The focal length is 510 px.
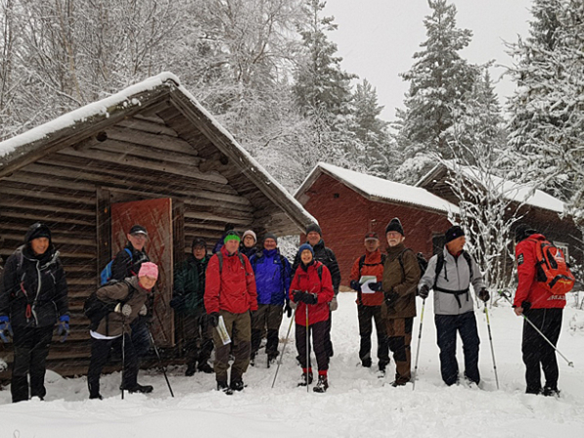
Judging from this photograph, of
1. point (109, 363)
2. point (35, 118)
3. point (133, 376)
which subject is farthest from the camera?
point (35, 118)

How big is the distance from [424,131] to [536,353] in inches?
1157

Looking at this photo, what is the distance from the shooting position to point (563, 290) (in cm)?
534

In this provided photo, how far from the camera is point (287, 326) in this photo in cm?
1222

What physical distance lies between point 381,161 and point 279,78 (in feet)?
63.1

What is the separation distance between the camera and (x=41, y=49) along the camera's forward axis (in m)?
15.6

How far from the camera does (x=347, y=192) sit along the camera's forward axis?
2063cm

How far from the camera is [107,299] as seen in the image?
569cm

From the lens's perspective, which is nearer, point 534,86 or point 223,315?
point 223,315

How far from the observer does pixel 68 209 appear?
7.37 meters

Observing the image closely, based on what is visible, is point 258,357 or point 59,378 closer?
point 59,378

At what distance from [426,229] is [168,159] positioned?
1464 cm

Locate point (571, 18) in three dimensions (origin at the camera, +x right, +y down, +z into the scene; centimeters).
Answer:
(713, -512, 1260)

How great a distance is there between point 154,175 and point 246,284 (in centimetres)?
272

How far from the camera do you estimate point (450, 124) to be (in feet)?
107

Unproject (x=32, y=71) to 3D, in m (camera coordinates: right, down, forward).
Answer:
(-7.39, -4.21, 14.99)

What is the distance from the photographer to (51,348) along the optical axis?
7.02m

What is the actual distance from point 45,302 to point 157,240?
227 centimetres

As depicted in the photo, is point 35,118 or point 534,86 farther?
point 35,118

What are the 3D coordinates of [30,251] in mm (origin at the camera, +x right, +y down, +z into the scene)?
(-2794, 352, 5620)

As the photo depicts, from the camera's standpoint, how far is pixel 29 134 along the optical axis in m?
6.21

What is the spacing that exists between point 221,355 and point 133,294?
1.27 m

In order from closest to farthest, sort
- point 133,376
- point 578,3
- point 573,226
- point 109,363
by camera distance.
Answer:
point 133,376
point 109,363
point 578,3
point 573,226
